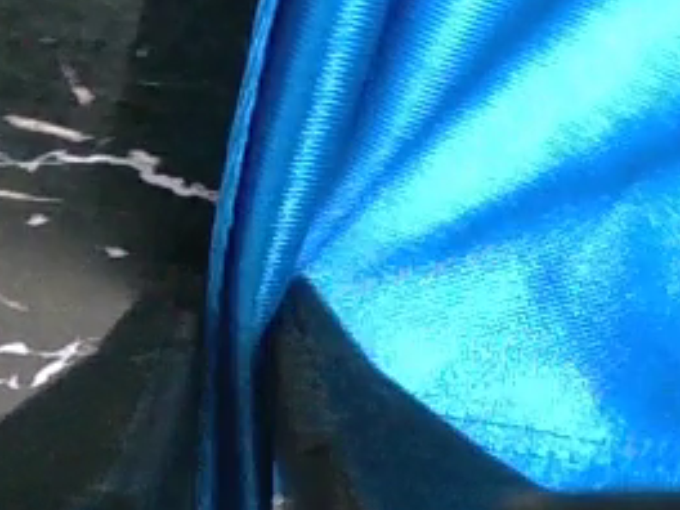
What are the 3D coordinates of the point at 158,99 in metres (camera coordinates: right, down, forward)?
(-0.022, -0.019, 0.132)

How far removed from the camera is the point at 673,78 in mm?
143

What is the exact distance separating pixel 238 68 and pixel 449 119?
27 millimetres

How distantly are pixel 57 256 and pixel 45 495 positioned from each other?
0.070 m

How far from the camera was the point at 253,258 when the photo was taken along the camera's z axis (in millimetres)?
133

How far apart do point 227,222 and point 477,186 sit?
0.034 meters

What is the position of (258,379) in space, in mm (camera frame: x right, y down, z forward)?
(-10, 15, 139)

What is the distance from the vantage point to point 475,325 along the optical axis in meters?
0.165

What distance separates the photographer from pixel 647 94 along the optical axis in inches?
5.66

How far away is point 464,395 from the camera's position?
173mm

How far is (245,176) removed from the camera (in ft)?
0.428

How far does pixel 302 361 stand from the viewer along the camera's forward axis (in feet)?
0.405

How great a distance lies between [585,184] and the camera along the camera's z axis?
0.498 feet

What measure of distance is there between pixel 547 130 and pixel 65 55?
0.200 ft

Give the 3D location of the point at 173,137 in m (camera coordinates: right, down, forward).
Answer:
(-0.021, -0.015, 0.136)

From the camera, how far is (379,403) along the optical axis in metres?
0.098

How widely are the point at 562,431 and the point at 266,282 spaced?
0.069 meters
